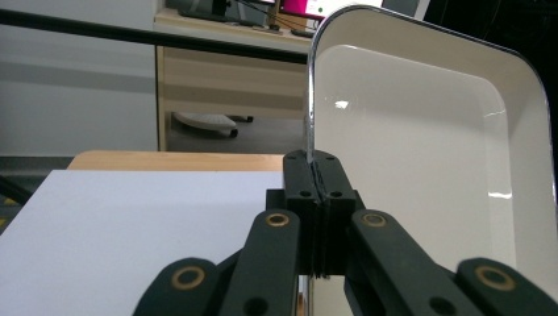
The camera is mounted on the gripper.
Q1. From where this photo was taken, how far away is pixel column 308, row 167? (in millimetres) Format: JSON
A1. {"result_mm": 97}

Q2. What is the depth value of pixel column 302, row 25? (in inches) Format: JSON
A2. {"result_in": 66.9}

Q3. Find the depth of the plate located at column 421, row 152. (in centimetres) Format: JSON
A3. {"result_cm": 17.8}

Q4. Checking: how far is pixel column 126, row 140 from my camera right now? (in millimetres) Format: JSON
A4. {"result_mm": 1326}

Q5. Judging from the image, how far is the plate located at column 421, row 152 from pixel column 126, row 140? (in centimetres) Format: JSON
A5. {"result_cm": 140.1}

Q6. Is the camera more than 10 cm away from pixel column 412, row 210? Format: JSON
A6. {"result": true}

